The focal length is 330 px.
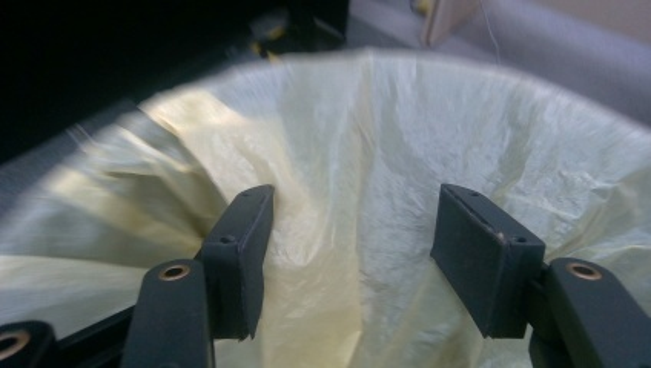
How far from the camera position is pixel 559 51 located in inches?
61.92

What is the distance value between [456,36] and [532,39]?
366 millimetres

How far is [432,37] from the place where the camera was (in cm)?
157.2

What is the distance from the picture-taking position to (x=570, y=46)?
159.1 cm

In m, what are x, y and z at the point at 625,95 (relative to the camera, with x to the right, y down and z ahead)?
(1.279, -0.377, 1.410)

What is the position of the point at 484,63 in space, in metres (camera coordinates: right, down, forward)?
(0.733, -0.556, 1.527)

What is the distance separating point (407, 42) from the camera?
1618 mm

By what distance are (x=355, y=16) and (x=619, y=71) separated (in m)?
1.25

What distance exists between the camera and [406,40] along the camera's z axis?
5.325 feet

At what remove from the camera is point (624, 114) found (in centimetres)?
135.2

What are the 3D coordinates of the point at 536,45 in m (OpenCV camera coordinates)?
(1.024, -0.674, 1.602)

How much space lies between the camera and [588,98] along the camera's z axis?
4.595 feet

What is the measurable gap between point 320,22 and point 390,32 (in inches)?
15.04

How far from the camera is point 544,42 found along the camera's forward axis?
161.2 centimetres

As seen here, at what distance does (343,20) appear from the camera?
4.561 feet
